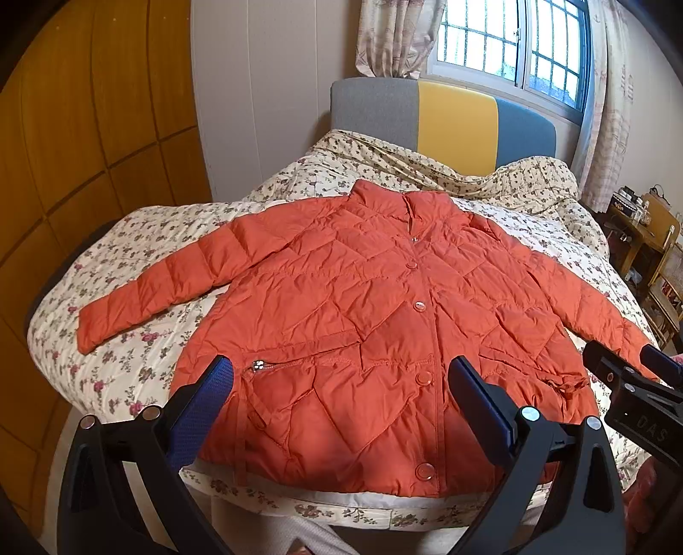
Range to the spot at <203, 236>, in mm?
460 millimetres.
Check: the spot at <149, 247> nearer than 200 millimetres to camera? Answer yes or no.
No.
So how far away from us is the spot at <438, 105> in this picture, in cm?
87.7 centimetres.
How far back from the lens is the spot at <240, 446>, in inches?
7.6 inches.
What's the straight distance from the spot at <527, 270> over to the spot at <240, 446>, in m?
0.486 metres.
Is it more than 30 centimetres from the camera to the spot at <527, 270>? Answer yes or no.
Yes.
